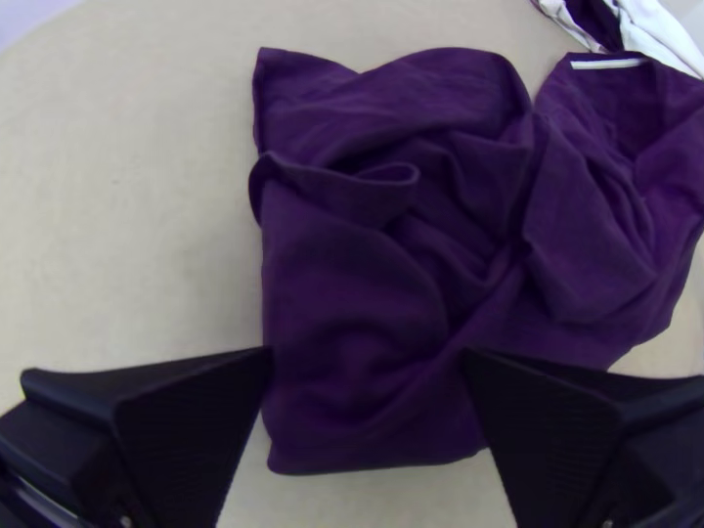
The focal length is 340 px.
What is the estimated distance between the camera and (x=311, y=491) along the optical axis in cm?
13.7

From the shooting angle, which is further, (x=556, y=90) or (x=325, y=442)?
(x=556, y=90)

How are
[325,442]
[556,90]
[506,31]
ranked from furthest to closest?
[506,31] → [556,90] → [325,442]

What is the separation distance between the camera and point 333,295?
0.369ft

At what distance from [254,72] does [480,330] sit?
175 millimetres

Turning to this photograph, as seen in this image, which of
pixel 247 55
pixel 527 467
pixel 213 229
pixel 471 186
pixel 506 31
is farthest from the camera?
pixel 506 31

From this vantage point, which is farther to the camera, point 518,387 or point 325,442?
point 325,442

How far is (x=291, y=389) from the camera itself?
0.367ft

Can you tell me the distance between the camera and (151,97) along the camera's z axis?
164mm

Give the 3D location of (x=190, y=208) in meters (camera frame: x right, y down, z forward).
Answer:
(-0.082, -0.028, 0.156)

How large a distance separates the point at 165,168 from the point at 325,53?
131 millimetres

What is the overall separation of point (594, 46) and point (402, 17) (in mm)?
328

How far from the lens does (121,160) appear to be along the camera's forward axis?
0.498ft

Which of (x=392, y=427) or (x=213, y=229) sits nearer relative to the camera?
(x=392, y=427)

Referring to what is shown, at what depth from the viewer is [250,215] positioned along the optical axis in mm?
163

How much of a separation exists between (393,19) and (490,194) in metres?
0.203

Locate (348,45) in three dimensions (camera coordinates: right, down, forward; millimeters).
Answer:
(-4, -157, 207)

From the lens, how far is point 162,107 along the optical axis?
164mm

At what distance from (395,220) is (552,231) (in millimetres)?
73

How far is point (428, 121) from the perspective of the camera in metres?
0.130

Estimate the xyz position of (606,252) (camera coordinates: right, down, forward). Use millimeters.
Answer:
(120, -6, 127)

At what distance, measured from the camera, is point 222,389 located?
0.075 m

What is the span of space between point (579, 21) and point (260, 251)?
1.627 ft
